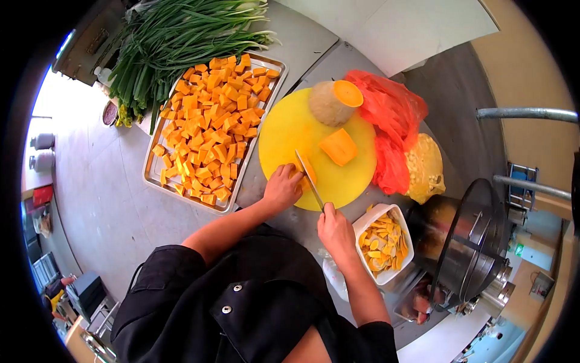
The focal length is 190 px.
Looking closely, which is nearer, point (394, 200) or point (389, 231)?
point (389, 231)

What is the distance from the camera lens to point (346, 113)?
50.4 centimetres

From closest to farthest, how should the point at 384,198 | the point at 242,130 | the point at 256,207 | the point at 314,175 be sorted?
the point at 256,207 < the point at 242,130 < the point at 314,175 < the point at 384,198

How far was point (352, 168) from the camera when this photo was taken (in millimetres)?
606

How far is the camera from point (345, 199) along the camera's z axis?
0.63m

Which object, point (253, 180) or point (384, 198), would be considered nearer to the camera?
point (253, 180)

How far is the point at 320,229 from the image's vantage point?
42.9 cm

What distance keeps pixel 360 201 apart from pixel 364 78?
0.48 m

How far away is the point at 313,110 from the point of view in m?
0.54

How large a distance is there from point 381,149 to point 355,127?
0.12 meters

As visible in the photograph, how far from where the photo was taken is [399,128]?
57.8 cm

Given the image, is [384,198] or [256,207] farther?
[384,198]

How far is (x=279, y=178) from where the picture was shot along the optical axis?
499 mm

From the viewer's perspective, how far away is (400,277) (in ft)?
2.97

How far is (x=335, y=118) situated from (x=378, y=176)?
10.99 inches

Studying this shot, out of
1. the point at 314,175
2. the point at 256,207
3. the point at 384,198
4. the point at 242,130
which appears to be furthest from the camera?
the point at 384,198

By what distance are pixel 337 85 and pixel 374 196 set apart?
1.448 feet

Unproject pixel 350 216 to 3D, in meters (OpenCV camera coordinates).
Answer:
(0.176, 0.089, 0.691)

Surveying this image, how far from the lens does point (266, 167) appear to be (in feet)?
1.82

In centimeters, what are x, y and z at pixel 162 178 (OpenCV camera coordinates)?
(-49.3, -5.2, 50.8)

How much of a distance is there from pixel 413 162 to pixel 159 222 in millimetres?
1748

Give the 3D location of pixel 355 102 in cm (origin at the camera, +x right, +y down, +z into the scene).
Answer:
(14.4, -25.7, 46.7)

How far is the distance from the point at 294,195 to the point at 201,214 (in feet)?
3.56
